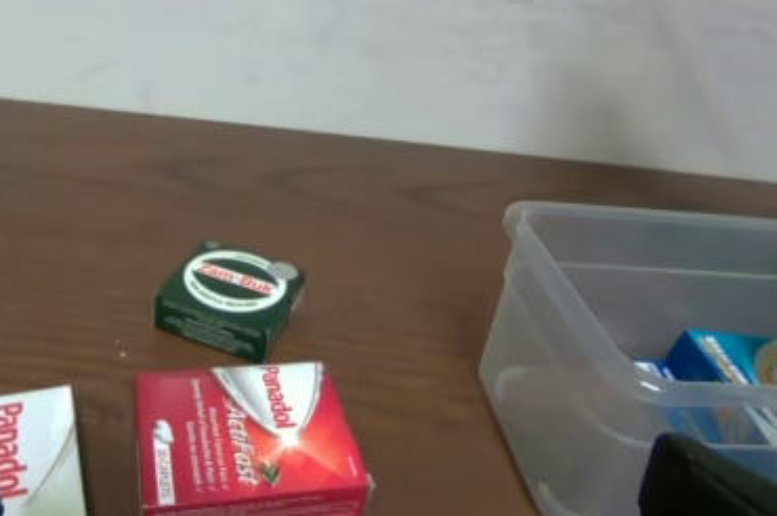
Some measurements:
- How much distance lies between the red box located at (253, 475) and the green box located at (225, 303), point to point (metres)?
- 0.113 m
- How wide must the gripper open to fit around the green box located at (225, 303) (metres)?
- 0.068 m
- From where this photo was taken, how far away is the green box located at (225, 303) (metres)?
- 0.357 m
